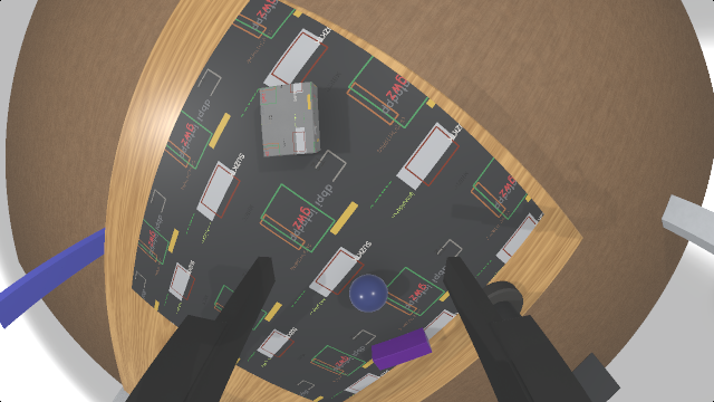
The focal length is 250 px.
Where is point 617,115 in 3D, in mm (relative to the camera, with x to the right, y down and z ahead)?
(1691, -554, 958)

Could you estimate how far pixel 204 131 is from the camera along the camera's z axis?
0.782 ft

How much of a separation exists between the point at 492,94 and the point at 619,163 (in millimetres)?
1183

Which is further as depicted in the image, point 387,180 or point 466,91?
point 466,91

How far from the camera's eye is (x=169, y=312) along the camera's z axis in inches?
12.34

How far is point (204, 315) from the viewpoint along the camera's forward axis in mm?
310

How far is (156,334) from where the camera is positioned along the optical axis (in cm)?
33.6

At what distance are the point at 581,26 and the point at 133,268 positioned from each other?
2.112m

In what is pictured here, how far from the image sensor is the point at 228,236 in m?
0.273

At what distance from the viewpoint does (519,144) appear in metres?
1.037

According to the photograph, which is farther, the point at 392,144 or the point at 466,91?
the point at 466,91

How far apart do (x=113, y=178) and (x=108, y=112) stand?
144.1cm

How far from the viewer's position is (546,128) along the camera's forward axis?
101.1cm

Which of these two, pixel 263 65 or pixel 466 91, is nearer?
pixel 263 65

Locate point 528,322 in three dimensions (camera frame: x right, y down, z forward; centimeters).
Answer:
(5.7, 4.0, 6.4)

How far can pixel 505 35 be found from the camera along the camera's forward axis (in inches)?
34.93

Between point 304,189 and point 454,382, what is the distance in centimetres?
206.6
